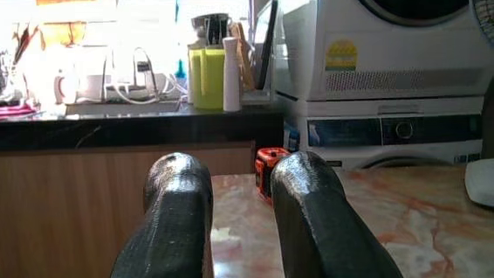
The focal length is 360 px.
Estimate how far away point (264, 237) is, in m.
0.550
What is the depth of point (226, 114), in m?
1.096
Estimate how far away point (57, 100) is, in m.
1.405
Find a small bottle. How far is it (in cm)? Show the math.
Location: (230, 97)
Endpoints: (231, 37), (232, 111)
Apparent size = √((232 - 231)² + (111 - 37)²) = 74 px
Physical size ≈ 22.6 cm
Distance = focal length × physical size / apparent size = 360 × 22.6 / 74 = 109.9 cm
